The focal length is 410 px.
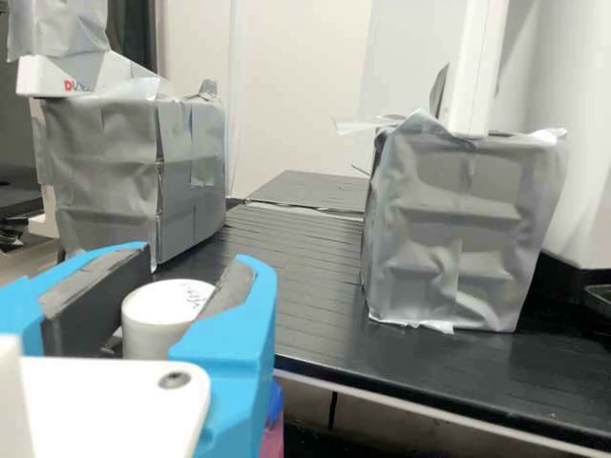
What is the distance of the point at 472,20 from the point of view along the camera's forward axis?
212 mm

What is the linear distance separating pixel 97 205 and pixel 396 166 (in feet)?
0.68

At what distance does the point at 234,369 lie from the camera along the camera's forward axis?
2.95 inches

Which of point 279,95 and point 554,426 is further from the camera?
point 279,95

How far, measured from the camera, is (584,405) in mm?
192

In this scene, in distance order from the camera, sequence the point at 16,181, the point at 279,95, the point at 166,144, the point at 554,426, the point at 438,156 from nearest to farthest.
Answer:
the point at 554,426
the point at 438,156
the point at 166,144
the point at 16,181
the point at 279,95

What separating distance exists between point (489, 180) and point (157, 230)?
0.696 feet

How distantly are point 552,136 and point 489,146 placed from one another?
33mm

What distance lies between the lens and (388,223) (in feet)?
0.77

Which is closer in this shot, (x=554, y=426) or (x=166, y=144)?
(x=554, y=426)

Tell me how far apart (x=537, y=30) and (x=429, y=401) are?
24.0 cm

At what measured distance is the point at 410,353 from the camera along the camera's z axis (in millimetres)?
222

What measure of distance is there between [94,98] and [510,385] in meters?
0.29

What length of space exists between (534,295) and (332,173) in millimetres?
818

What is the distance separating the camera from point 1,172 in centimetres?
44.0

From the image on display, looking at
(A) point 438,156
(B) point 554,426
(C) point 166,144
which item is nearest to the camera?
(B) point 554,426

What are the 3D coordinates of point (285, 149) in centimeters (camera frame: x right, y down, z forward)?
(-6.2, -21.1, 109.9)

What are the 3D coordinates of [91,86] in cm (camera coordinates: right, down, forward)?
(-15.4, -10.1, 29.7)

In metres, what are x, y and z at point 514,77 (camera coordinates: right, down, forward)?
(0.141, -0.104, 0.290)

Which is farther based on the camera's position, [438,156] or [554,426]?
[438,156]

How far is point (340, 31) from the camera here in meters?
0.99

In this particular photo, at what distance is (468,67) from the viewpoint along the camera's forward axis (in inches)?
8.34

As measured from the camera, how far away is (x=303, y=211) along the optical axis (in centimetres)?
49.2
